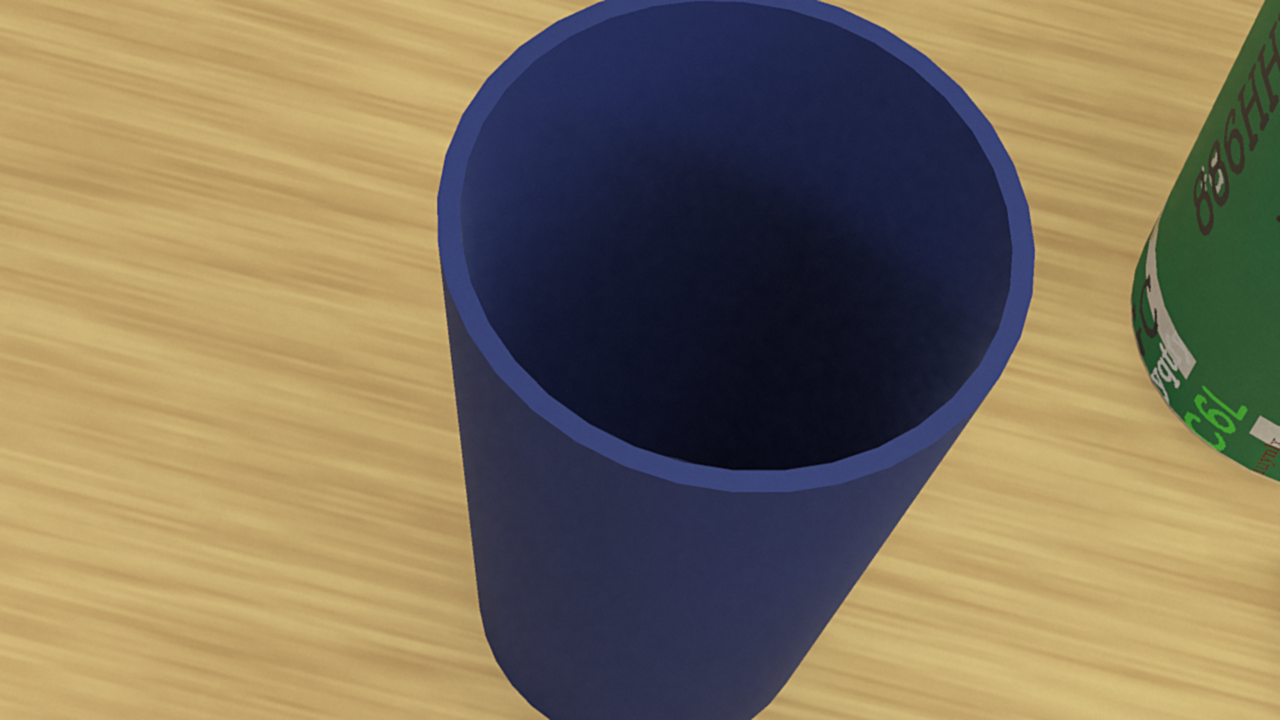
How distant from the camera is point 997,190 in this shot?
14.46 inches

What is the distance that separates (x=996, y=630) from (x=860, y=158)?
104mm

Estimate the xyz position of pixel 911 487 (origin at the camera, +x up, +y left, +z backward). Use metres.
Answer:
(-0.017, -0.036, -0.364)

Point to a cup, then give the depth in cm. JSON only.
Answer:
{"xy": [710, 324], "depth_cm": 43.5}

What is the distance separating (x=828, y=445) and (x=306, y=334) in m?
0.10

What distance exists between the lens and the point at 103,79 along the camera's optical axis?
49.6 centimetres

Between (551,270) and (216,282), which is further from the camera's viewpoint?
(216,282)

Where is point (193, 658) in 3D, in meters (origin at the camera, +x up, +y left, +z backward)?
(-0.048, 0.071, -0.443)

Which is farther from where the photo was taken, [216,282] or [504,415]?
[216,282]

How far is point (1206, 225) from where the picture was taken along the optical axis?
449 millimetres

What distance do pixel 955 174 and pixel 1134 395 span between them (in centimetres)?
12.1

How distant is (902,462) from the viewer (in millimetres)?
345

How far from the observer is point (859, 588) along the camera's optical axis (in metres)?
0.46

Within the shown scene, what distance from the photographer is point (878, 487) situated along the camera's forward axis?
35.0 cm

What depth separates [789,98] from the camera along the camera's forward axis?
1.283 feet

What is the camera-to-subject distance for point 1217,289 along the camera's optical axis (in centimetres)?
45.1

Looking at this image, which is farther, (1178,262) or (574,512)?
(1178,262)

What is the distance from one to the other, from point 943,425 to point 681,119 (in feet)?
0.24
